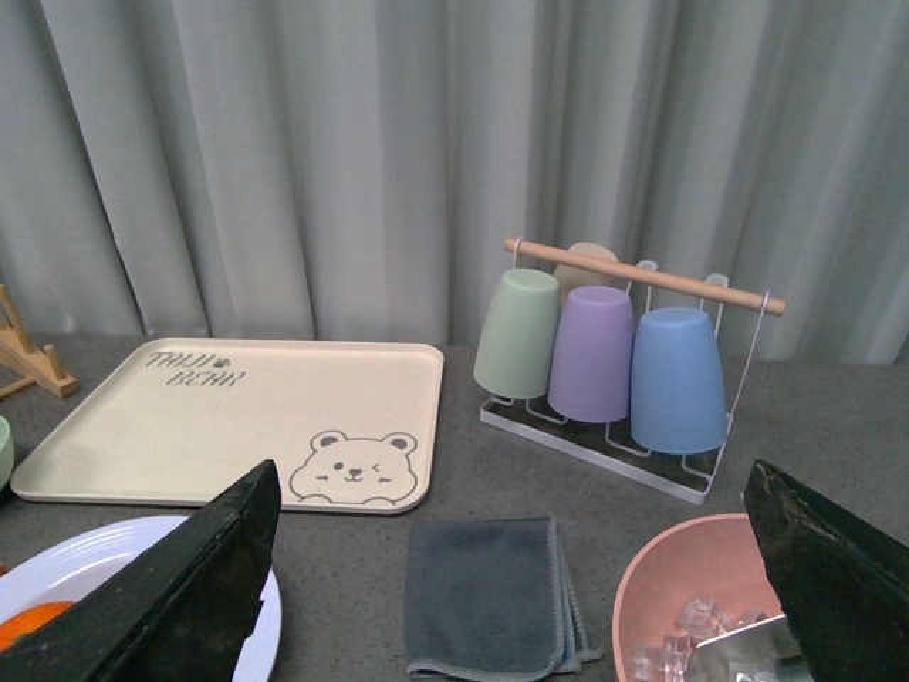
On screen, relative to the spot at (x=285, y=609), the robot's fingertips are higher.
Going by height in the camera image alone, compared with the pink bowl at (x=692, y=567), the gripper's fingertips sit higher.
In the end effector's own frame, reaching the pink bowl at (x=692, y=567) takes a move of 14.6 centimetres to the right, 23.7 centimetres down and 17.1 centimetres forward.
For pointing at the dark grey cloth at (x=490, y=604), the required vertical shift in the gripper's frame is down.
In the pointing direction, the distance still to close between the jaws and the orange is 15.3 centimetres.
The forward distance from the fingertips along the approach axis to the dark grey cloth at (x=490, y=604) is 18.2 centimetres.
